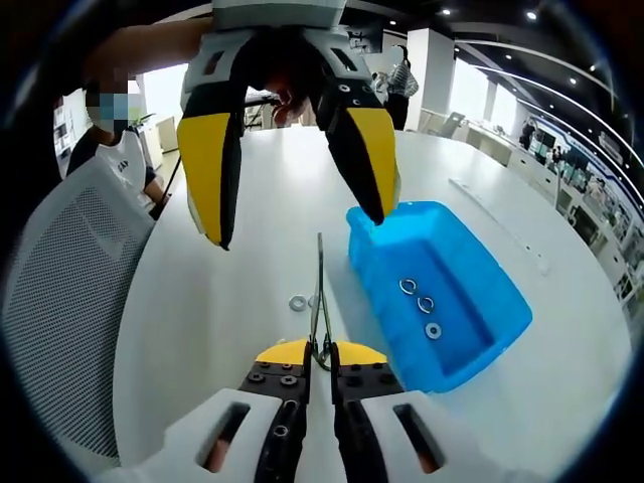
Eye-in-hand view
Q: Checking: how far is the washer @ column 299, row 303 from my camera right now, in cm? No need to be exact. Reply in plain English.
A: The range from the camera to the washer @ column 299, row 303 is 18 cm.
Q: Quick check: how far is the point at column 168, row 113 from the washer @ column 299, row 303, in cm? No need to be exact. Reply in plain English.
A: A straight line from the point at column 168, row 113 to the washer @ column 299, row 303 would be 478 cm long.
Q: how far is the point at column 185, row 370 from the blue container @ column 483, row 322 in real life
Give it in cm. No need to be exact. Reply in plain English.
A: The distance separating the blue container @ column 483, row 322 and the point at column 185, row 370 is roughly 27 cm.
